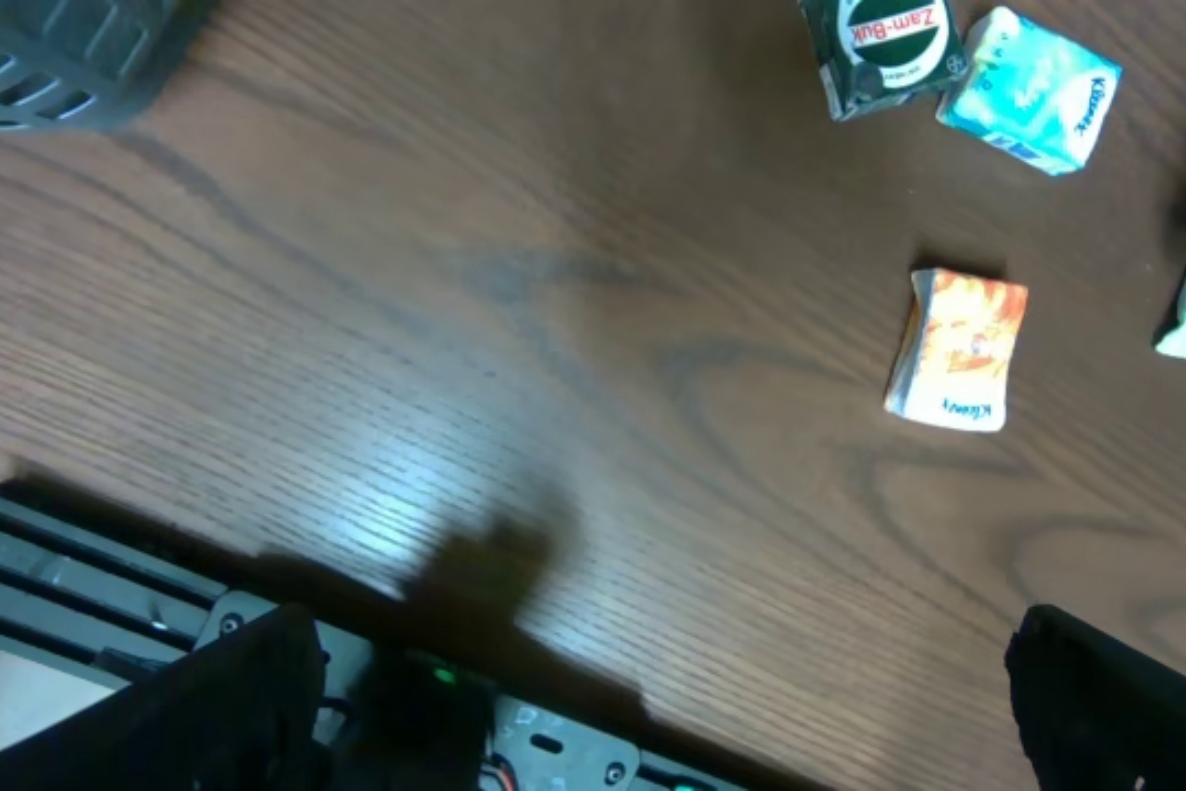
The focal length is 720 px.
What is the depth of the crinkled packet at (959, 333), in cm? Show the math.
True size ≈ 7.1 cm
Edges: (942, 424), (971, 278)
Size in the image = √((971 - 942)² + (424 - 278)²) = 149 px
Depth = focal length · true size / size in the image = 720 · 7.1 / 149 = 34.3 cm
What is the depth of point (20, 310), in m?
0.30
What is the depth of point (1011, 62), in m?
0.33
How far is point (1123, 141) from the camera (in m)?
0.38
